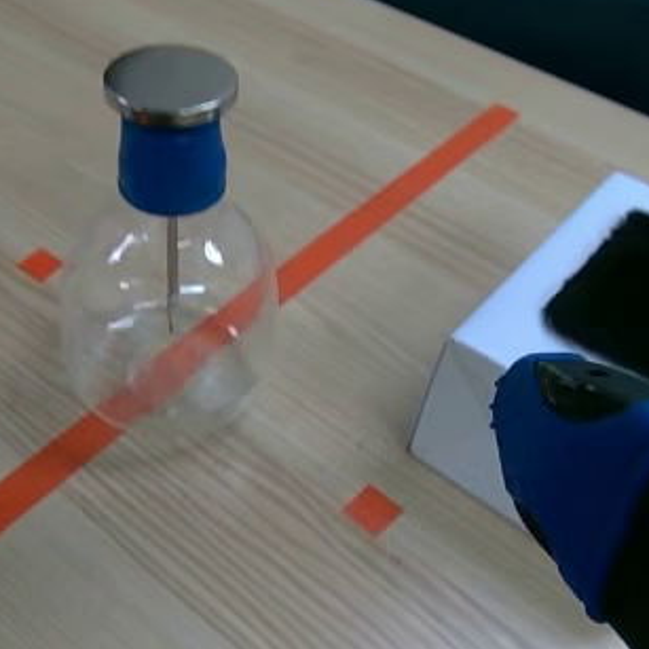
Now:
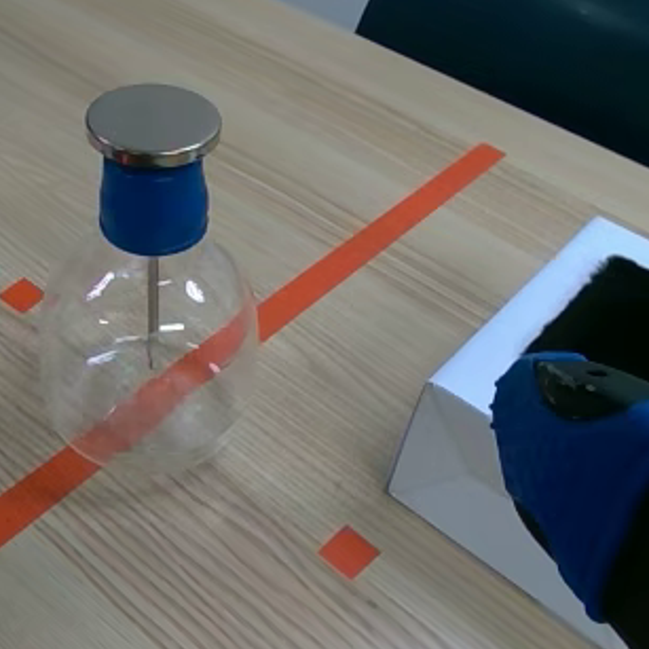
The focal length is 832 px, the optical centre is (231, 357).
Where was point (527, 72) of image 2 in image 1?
[540, 32]
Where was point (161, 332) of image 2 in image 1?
[181, 296]
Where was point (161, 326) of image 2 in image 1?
[181, 290]
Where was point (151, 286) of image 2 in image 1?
[169, 250]
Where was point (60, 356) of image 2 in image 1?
[79, 323]
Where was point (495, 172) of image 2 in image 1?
[509, 132]
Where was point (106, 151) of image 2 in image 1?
[124, 112]
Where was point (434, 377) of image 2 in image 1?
[455, 334]
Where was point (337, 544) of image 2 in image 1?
[360, 503]
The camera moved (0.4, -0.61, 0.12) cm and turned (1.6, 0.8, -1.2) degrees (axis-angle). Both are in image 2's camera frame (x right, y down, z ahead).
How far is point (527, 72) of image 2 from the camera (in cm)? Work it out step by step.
Same point in image 1: (540, 32)
Lens distortion: small
With the camera's turn undone = (540, 32) rotated by (-1.6, -0.8, 1.2) degrees = (530, 66)
Shift in y = 66 - 72 = -6 px, too small to triangulate
Estimated depth ~ 66.1 cm
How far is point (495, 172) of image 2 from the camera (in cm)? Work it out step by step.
Same point in image 1: (509, 132)
Lens distortion: small
With the camera's turn undone = (509, 132) rotated by (-1.6, -0.8, 1.2) degrees = (499, 163)
Shift in y = 163 - 172 = -9 px, too small to triangulate
Estimated depth ~ 55.6 cm
